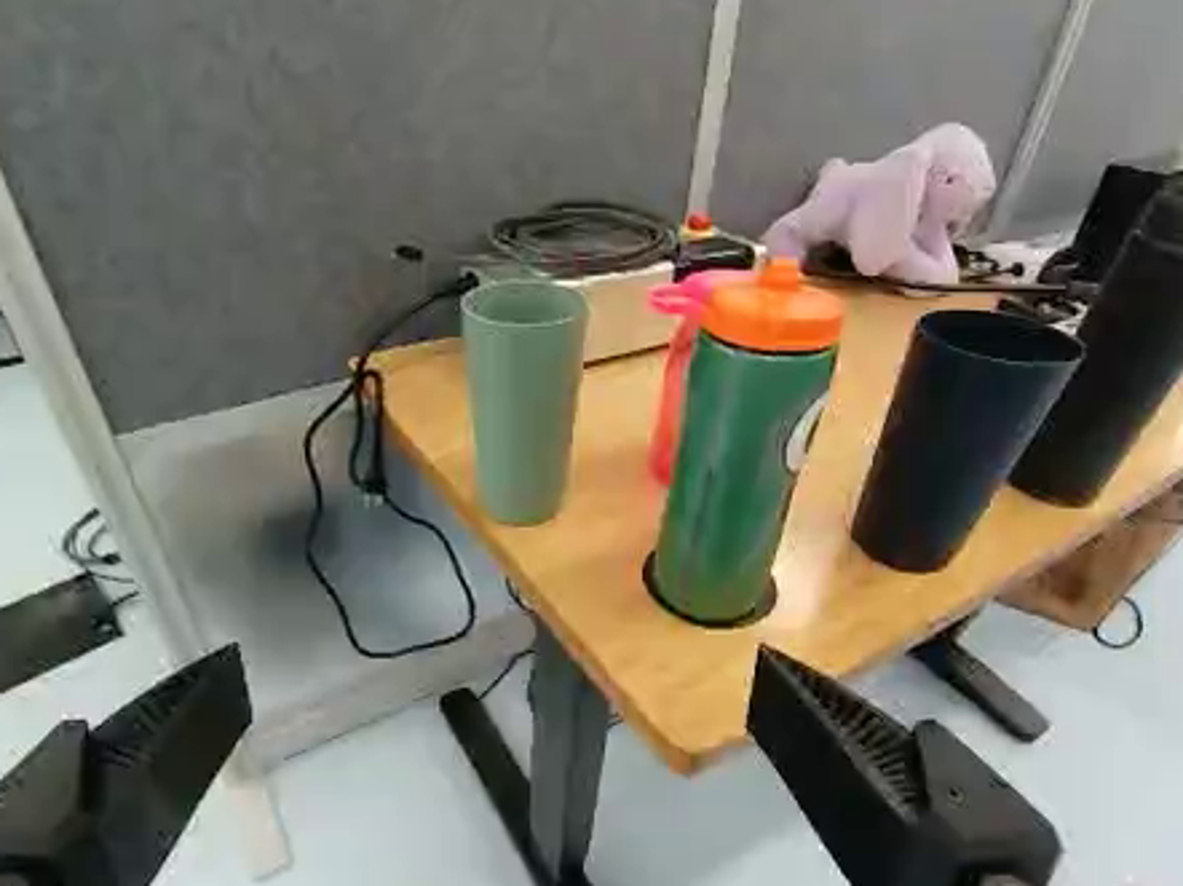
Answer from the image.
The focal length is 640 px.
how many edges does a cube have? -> twelve edges
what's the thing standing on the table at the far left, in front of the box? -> it's a pale green cup.
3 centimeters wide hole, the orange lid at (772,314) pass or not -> No
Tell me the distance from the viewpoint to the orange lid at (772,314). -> 30.4 centimeters
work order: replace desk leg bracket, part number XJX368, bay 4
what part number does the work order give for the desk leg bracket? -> the part number is XJX368.
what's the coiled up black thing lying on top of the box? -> it's a coiled black cable.
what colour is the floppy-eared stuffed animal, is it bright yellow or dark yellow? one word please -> lilac
